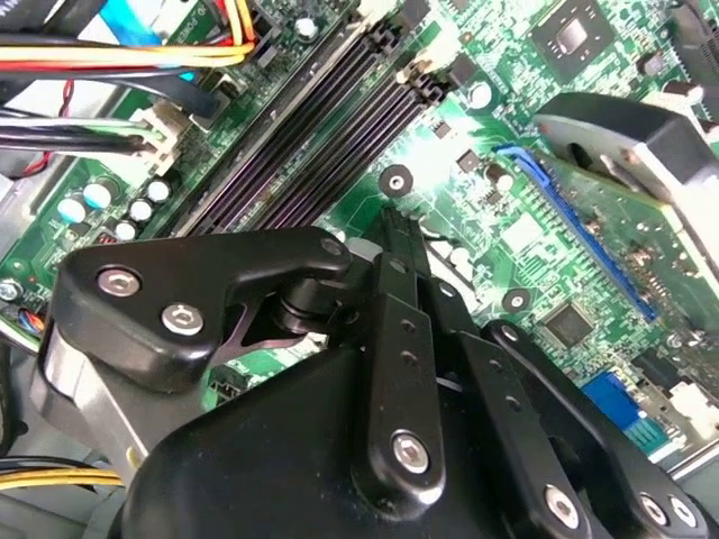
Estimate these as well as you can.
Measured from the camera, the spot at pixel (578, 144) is 11.5 centimeters away.
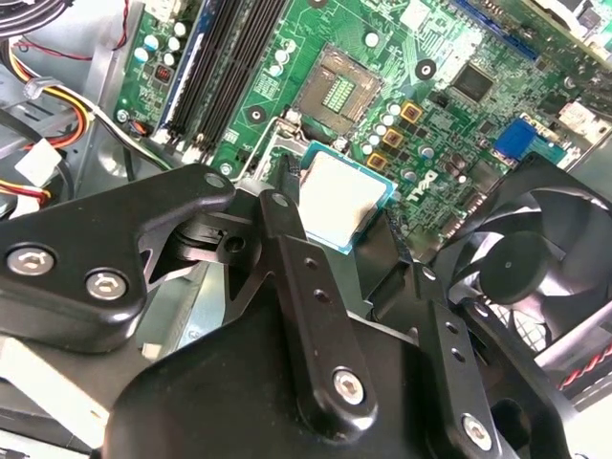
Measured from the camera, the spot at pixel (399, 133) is 23.7 centimeters away.
